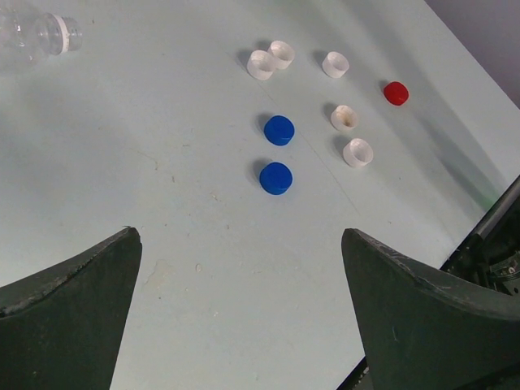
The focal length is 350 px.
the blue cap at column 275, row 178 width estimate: 1.1in.
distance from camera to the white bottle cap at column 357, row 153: 15.5in.
